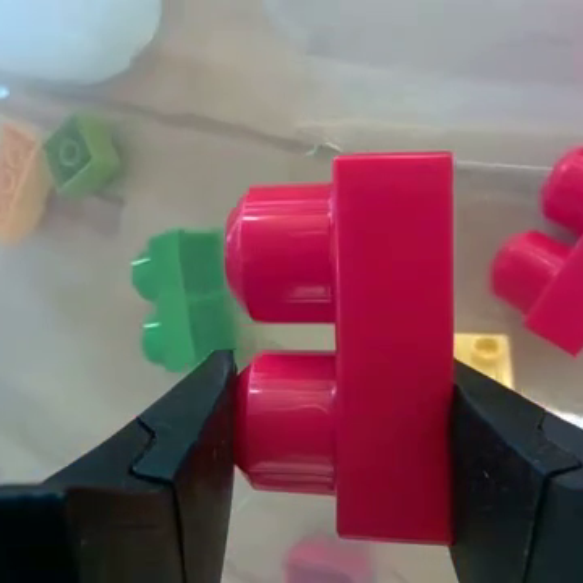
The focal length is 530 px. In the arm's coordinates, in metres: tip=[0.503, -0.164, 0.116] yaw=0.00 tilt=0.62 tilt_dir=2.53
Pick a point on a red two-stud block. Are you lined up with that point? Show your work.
Red two-stud block: at (353, 342)
Where the gripper would land if lowered vertically: (337, 381)
Offset right in the image ≈ 0.013 m
Offset up in the image ≈ 0.010 m
Image right, in the arm's axes = (cos(yaw), sin(yaw)) = (cos(0.00), sin(0.00)) = (1.000, 0.000)
Image up, in the arm's axes = (-sin(yaw), cos(yaw)) = (0.000, 1.000)
Move = offset right * image right + offset up * image up = 0.013 * (1.000, 0.000) + 0.010 * (0.000, 1.000) = (0.013, 0.010) m
New position = tip + move = (0.503, -0.164) + (0.013, 0.010) = (0.516, -0.154) m
Distance to move = sqrt(0.013^2 + 0.010^2) = 0.016 m
Lined up (within 0.02 m)? 0.016 < 0.02, so yes
